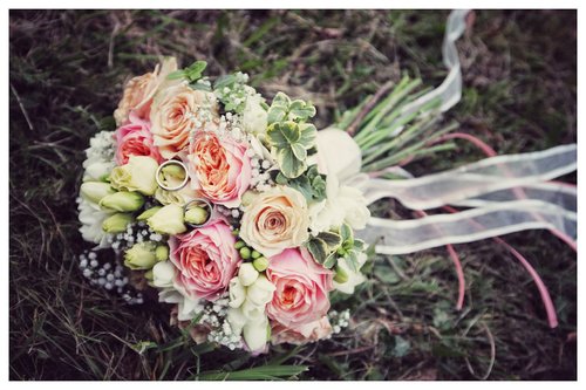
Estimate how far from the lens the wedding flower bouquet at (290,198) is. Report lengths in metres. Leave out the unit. 0.637
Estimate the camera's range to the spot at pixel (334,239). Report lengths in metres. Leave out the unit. 0.645
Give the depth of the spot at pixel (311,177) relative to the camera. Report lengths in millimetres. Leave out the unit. 658
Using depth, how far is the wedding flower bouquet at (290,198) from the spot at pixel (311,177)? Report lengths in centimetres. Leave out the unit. 3.0
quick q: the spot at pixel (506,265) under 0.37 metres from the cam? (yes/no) no
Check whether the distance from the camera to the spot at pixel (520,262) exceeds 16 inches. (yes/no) yes
